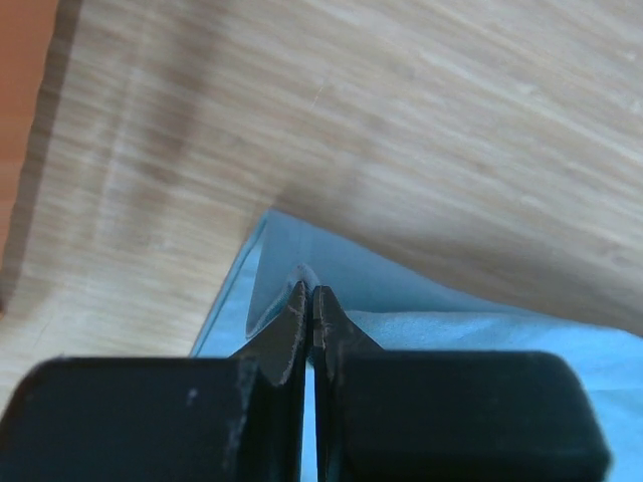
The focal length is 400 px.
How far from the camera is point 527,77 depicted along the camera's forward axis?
0.205 meters

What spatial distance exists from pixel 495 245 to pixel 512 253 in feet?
0.042

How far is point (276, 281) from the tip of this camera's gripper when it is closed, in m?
0.061

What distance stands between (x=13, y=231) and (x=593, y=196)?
1.027 ft

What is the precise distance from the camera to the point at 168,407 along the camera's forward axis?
0.101ft

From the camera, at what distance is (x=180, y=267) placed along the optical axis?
0.678 ft

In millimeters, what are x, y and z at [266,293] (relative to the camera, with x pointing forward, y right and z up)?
(206, -29, -26)

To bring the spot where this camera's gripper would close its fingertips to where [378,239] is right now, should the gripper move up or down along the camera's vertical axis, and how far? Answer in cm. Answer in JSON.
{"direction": "up", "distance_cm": 2.0}

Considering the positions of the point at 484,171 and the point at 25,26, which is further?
the point at 484,171

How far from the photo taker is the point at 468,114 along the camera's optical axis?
0.206 m

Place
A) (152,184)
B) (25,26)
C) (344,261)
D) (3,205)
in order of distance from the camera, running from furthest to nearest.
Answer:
(344,261)
(152,184)
(3,205)
(25,26)

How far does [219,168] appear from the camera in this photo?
196mm

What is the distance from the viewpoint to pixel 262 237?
0.677 feet

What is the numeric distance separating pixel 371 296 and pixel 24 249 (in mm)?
180

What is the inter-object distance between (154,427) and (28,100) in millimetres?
173

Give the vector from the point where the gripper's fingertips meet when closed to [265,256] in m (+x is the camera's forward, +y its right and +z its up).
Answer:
(0.055, -0.026, 0.011)

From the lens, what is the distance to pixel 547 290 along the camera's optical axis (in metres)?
0.243

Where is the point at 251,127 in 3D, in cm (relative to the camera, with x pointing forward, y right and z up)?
(19.2, -3.5, 5.7)

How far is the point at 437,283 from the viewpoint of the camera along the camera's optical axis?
0.230 m

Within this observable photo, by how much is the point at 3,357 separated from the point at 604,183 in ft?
1.143

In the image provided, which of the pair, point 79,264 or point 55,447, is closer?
point 55,447

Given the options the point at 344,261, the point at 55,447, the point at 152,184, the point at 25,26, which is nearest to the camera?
the point at 55,447

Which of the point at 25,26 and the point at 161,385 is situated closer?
the point at 161,385

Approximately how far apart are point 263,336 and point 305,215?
4.82 inches

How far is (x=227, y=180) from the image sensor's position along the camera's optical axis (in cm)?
19.8

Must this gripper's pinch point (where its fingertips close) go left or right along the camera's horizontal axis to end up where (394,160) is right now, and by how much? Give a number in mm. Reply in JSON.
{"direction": "right", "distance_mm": 41}

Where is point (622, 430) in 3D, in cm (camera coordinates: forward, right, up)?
(28.7, 22.0, -13.7)
